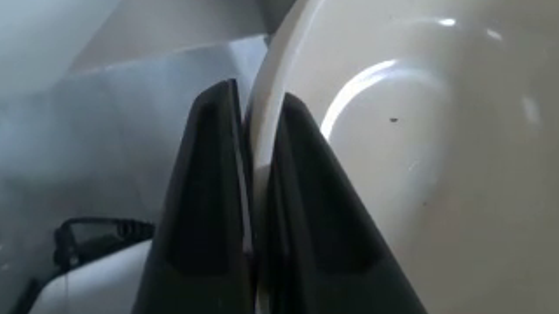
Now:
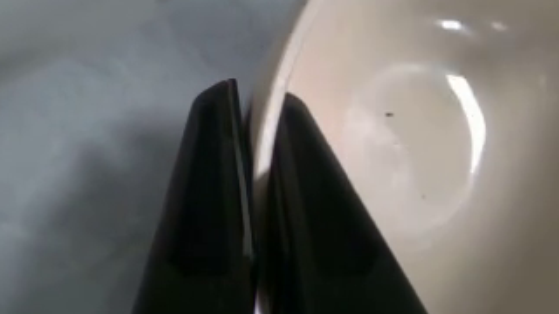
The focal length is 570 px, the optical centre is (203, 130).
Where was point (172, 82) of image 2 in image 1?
[44, 141]
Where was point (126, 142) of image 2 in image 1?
out of view
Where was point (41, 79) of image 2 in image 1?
out of view
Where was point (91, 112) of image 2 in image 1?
out of view
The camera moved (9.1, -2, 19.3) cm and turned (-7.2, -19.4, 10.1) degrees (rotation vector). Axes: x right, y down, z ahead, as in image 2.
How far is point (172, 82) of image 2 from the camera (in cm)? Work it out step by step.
In image 1: (44, 141)
Lens distortion: small
With the camera's turn undone = (44, 141) rotated by (7.2, 19.4, -10.1) degrees = (238, 80)
Disparity in x = 238 - 172 = 66 px
Pixels from centre = 238 - 203 = 35 px
Depth = (focal length × move right - pixels from centre × move ahead) / disparity = (570 × 9.1 - 35 × 19.3) / 66 = (5187 - 675.5) / 66 = 4511.5 / 66 = 68.4 cm
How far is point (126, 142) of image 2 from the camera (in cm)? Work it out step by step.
In image 1: out of view, so can't triangulate
Depth ≈ 66.7 cm
